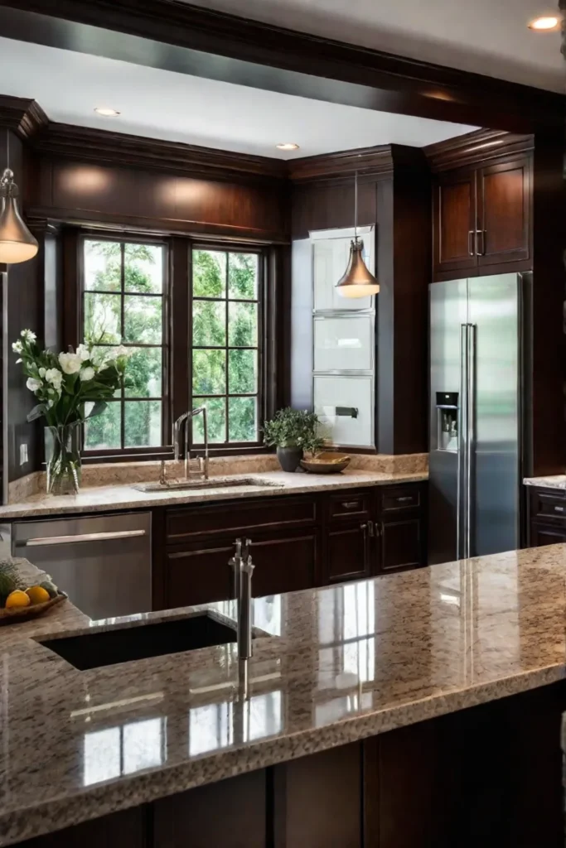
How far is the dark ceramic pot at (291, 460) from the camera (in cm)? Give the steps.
Opposite edges: (290, 445), (289, 472)
Actual span ≈ 16.5 cm
Apparent span = √((290 − 289)² + (472 − 445)²) = 27 px
Focal length ≈ 850 px
Depth = focal length × actual span ÷ apparent span = 850 × 16.5 ÷ 27 = 519.4 cm
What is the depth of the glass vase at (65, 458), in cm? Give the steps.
Opposite edges: (63, 425), (64, 494)
Actual span ≈ 35.1 cm
Apparent span = √((64 − 63)² + (494 − 425)²) = 69 px
Depth = focal length × actual span ÷ apparent span = 850 × 35.1 ÷ 69 = 432.4 cm
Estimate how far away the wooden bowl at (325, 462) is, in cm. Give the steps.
Opposite edges: (300, 462), (350, 462)
Actual span ≈ 29.8 cm
Apparent span = 350 − 300 = 50 px
Depth = focal length × actual span ÷ apparent span = 850 × 29.8 ÷ 50 = 506.6 cm
